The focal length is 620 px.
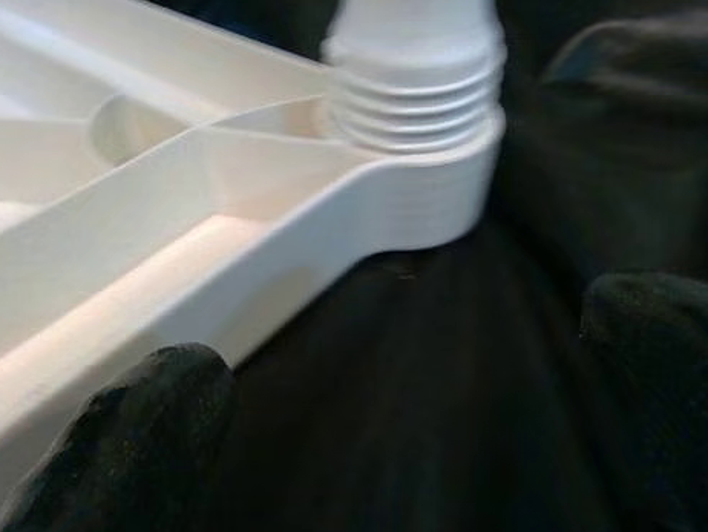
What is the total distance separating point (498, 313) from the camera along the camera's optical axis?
0.648ft

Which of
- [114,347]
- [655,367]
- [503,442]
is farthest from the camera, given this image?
[503,442]

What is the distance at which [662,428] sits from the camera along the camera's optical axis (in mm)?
82

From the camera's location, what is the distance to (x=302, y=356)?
16.9 cm

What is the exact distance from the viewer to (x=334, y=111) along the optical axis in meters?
0.189

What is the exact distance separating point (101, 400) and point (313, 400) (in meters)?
0.084

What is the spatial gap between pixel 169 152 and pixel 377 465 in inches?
4.16

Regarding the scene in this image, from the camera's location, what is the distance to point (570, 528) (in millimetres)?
143

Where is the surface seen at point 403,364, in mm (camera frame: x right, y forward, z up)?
(14, 175, -28)

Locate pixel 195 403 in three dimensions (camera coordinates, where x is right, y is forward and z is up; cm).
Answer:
(-2.2, 8.5, -1.9)

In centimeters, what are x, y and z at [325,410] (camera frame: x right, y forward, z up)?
(-0.7, 15.8, -3.7)

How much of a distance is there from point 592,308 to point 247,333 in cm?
8.9

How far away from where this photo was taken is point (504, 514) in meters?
0.144

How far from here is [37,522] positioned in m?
0.060

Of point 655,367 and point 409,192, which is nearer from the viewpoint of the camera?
point 655,367

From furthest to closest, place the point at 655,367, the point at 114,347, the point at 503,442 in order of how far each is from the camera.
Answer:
the point at 503,442, the point at 114,347, the point at 655,367

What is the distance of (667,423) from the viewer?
3.18 inches

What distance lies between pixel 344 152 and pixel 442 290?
0.054 metres

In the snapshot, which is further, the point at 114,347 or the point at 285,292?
the point at 285,292

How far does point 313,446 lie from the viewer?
14.9cm

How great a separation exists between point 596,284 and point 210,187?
131 mm

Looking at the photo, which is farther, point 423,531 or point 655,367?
point 423,531

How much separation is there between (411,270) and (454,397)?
0.049 meters
